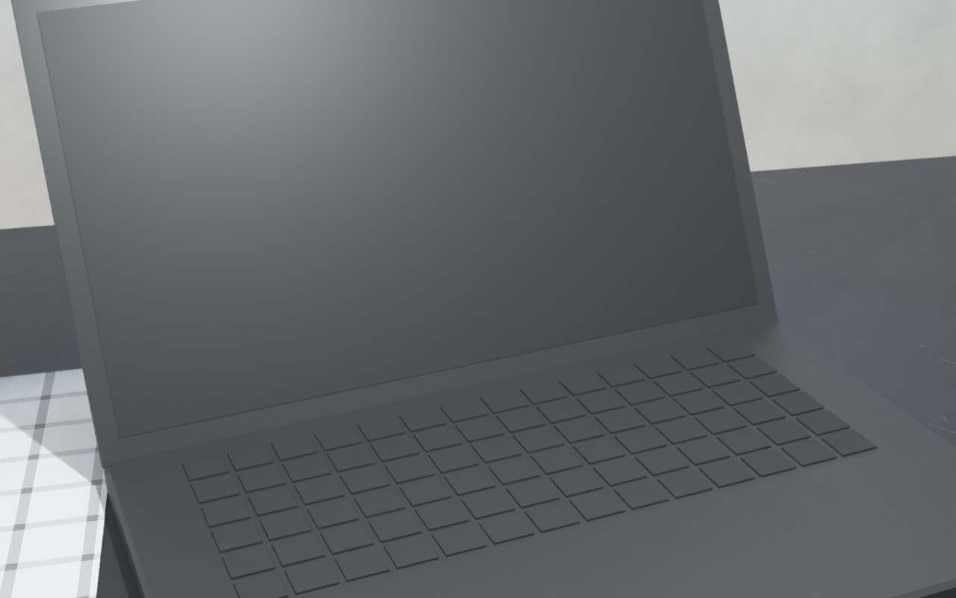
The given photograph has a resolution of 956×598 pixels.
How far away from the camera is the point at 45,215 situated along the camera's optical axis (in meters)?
1.030

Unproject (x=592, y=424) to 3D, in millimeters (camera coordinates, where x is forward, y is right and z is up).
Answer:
(639, 49, -53)

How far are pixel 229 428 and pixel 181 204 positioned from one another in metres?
0.098

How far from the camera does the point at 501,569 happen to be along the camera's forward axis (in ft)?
1.788

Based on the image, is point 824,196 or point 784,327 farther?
point 824,196

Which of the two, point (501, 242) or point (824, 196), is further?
point (824, 196)

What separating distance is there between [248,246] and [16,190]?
432 mm

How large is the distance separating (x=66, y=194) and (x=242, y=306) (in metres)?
0.087

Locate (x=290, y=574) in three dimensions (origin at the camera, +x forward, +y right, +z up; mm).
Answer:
(546, -68, -100)

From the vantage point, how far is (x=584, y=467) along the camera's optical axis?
1.996ft

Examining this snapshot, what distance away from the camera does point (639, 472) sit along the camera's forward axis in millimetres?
602

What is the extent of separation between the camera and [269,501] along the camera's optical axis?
593mm

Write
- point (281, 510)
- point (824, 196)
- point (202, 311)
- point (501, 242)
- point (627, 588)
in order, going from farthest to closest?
1. point (824, 196)
2. point (501, 242)
3. point (202, 311)
4. point (281, 510)
5. point (627, 588)

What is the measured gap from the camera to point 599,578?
0.537m

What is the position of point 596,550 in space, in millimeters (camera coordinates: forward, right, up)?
(554, 44, -92)

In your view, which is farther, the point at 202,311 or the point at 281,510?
the point at 202,311

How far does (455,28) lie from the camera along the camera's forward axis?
683mm

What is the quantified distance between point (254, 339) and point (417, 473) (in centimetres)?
9.8

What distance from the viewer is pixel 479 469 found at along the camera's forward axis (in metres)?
0.608

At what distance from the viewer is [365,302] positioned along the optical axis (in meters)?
0.665

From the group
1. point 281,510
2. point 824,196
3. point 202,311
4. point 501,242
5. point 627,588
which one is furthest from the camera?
point 824,196

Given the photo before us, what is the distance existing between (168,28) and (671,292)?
0.260 m

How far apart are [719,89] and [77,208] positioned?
307mm
